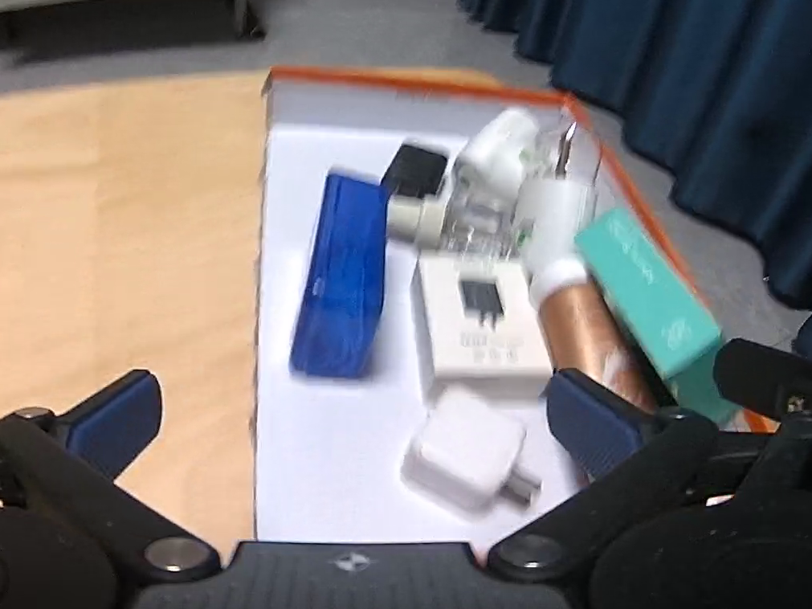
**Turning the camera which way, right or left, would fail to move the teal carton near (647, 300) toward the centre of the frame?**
Left

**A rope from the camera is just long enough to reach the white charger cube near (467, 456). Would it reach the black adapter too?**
No

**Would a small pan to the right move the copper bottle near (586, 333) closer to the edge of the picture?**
No

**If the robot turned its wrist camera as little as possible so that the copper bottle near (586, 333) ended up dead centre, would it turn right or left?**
Right

